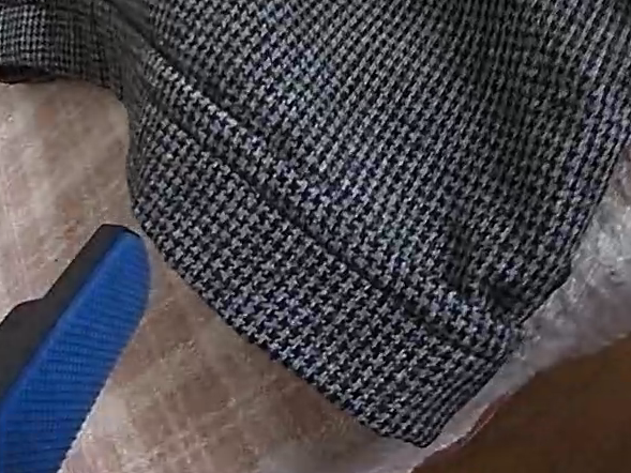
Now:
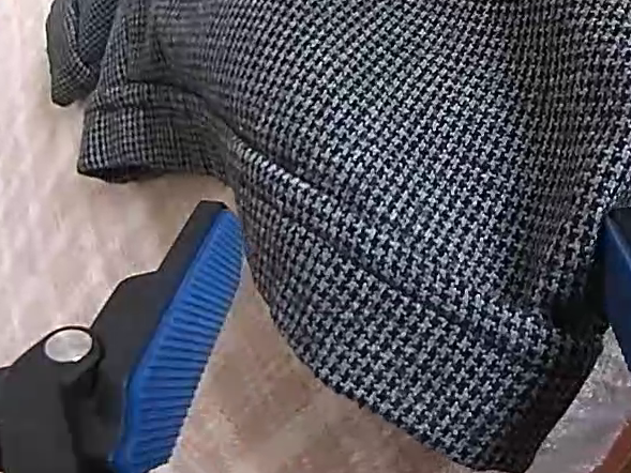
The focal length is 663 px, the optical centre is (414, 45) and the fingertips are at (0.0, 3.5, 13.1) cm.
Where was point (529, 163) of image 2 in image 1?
[460, 129]
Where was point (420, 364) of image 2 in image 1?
[337, 324]
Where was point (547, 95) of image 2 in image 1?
[486, 65]
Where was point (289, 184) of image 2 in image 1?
[216, 117]
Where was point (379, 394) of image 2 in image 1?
[293, 349]
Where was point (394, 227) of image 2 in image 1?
[323, 179]
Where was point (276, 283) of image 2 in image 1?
[184, 220]
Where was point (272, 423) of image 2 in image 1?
[146, 356]
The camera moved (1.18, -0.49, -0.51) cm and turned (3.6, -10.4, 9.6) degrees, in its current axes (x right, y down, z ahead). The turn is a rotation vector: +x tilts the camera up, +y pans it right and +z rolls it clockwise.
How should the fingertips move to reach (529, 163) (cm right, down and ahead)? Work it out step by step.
Same point in image 1: (460, 129)
Lens distortion: small
With the camera's turn undone = (460, 129) rotated by (-3.6, 10.4, -9.6) degrees = (602, 155)
Disparity in x = 602 − 529 = 73 px
Pixels from centre = 602 − 414 = 188 px
Depth = (focal length × move right − pixels from centre × move ahead) ÷ disparity = (663 × 1.18 − 188 × (-0.51)) ÷ 73 = (782.34 − (-95.88)) ÷ 73 = 878.22 ÷ 73 = 12.0 cm
Right of the camera = (x − centre x) × depth ÷ focal length = (529 − 414) × 12.0 ÷ 663 = 2.1 cm
Down from the camera = (y − centre y) × depth ÷ focal length = (163 − 45) × 12.0 ÷ 663 = 2.1 cm
Offset = (right, down, depth) − fingertips = (2.1, 2.1, 12.0) − (0.0, 3.5, 13.1) = (2.1, -1.4, -1.1) cm
Would the fingertips close on that exact spot? maybe
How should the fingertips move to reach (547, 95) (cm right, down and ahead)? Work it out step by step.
Same point in image 1: (486, 65)
Lens distortion: small
With the camera's turn undone = (486, 65) rotated by (-3.6, 10.4, -9.6) degrees = (618, 85)
Disparity in x = 618 − 547 = 71 px
Pixels from centre = 618 − 414 = 204 px
Depth = (focal length × move right − pixels from centre × move ahead) ÷ disparity = (663 × 1.18 − 204 × (-0.51)) ÷ 71 = (782.34 − (-104.04)) ÷ 71 = 886.38 ÷ 71 = 12.5 cm
Right of the camera = (x − centre x) × depth ÷ focal length = (547 − 414) × 12.5 ÷ 663 = 2.5 cm
Down from the camera = (y − centre y) × depth ÷ focal length = (95 − 45) × 12.5 ÷ 663 = 0.9 cm
Offset = (right, down, depth) − fingertips = (2.5, 0.9, 12.5) − (0.0, 3.5, 13.1) = (2.5, -2.6, -0.6) cm
Would the fingertips close on that exact spot? no
